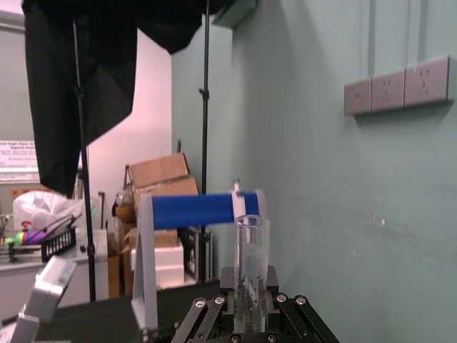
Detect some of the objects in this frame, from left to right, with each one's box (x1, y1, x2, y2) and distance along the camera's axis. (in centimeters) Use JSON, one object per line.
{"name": "white plastic bag", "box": [13, 192, 84, 231], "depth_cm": 121.7}
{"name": "black cloth", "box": [23, 0, 206, 196], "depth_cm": 113.4}
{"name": "black plastic basket", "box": [41, 226, 76, 262], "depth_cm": 115.7}
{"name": "cardboard box", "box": [108, 255, 120, 299], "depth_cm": 204.4}
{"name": "cardboard box", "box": [121, 247, 134, 296], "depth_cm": 197.8}
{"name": "cardboard box", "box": [124, 228, 179, 250], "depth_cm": 175.6}
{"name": "cardboard box", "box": [129, 153, 189, 189], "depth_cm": 176.4}
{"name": "white foam box", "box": [131, 244, 184, 288], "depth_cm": 169.7}
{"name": "grey plastic stand", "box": [131, 183, 266, 342], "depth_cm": 52.2}
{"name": "cardboard box", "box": [134, 175, 199, 212], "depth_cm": 181.4}
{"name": "wall power socket", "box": [344, 78, 371, 116], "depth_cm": 76.7}
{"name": "wall power socket", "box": [371, 69, 405, 111], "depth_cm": 69.0}
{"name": "wall power socket", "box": [404, 56, 457, 106], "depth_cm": 59.6}

